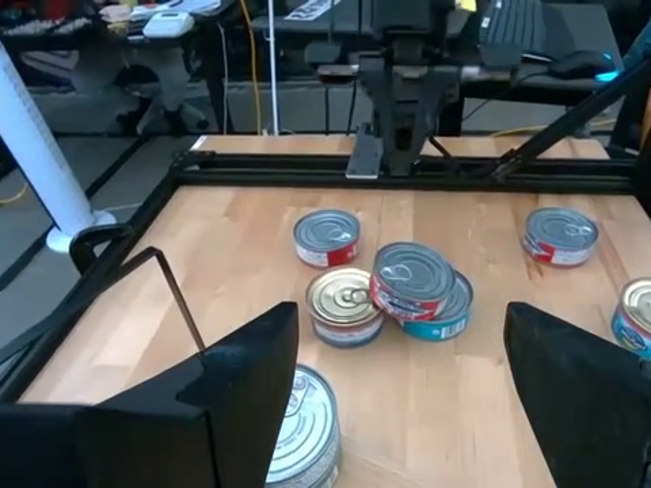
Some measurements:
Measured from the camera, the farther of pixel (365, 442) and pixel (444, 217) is pixel (444, 217).
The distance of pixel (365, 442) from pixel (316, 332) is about 12.6 centimeters.
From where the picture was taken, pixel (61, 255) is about 216.7 centimeters away.
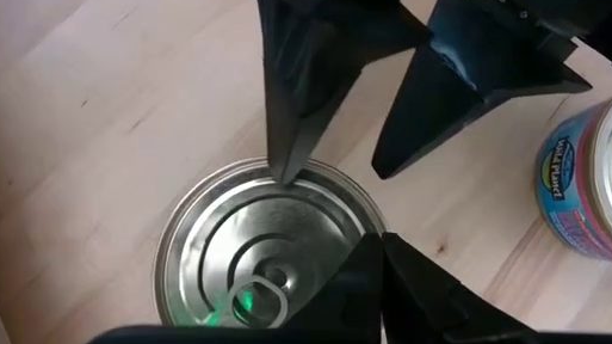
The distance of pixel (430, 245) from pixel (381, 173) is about 5.1 centimeters.
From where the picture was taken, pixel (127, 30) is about 19.0 centimeters away.
